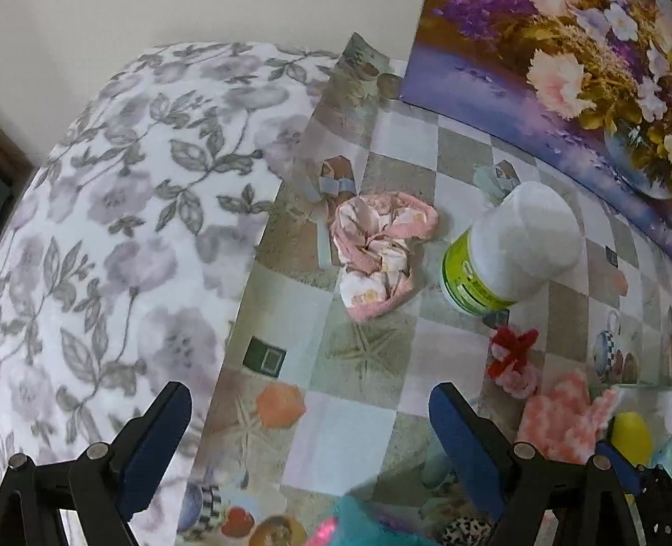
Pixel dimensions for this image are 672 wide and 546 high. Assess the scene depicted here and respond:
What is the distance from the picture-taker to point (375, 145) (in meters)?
0.262

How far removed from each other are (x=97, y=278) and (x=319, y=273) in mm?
180

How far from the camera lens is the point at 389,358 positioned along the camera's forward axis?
0.201m

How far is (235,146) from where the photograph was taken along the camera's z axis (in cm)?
25.1

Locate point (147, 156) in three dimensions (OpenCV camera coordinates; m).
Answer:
(-0.174, -0.114, 0.243)

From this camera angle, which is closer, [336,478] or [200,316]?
[336,478]

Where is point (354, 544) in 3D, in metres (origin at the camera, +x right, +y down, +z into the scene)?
(0.011, 0.114, 0.096)

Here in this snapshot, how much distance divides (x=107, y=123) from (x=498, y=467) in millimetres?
422

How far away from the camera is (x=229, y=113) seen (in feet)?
0.871

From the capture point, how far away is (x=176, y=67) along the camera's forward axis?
11.59 inches

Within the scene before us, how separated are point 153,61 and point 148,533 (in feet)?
1.718

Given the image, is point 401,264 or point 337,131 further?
point 337,131

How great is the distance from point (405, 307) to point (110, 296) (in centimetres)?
22.2

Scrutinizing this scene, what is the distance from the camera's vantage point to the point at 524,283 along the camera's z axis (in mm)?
148

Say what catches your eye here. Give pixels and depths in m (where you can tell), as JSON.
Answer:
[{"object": "flower painting", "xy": [591, 60]}, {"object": "small red-and-pink bow", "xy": [515, 362], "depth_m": 0.189}, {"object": "grey floral blanket", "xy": [120, 234], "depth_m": 0.214}, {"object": "white-capped jar", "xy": [509, 260], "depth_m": 0.143}, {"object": "crumpled pink floral scrunchie", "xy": [376, 250], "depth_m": 0.202}]

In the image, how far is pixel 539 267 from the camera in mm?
131

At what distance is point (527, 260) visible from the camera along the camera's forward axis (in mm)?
133
